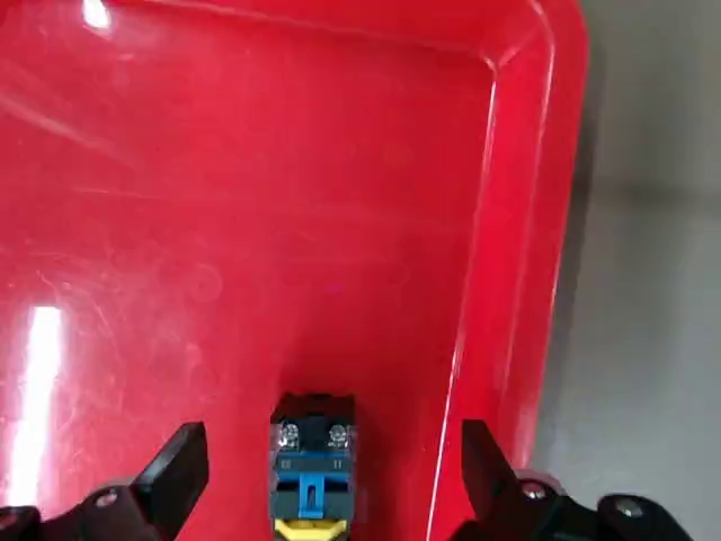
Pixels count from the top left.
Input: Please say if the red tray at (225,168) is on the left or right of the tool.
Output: Confirmed: left.
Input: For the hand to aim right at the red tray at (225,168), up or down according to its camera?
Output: The gripper should go up.
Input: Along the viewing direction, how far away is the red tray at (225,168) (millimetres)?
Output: Approximately 179 millimeters.
